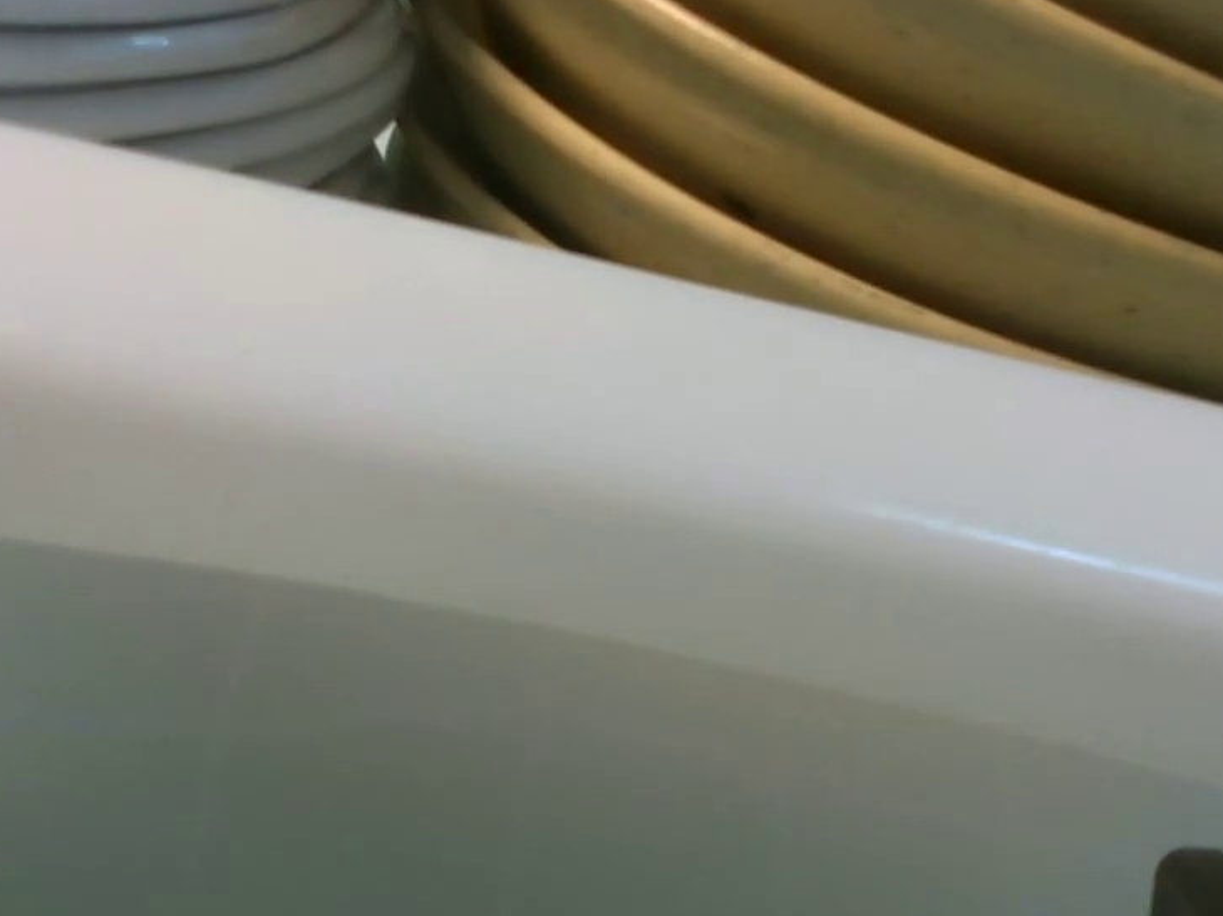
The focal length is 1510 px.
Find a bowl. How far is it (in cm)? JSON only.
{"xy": [1176, 151], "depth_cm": 16.1}
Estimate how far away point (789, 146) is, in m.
0.174
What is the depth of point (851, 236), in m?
0.178
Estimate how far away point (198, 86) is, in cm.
16.8
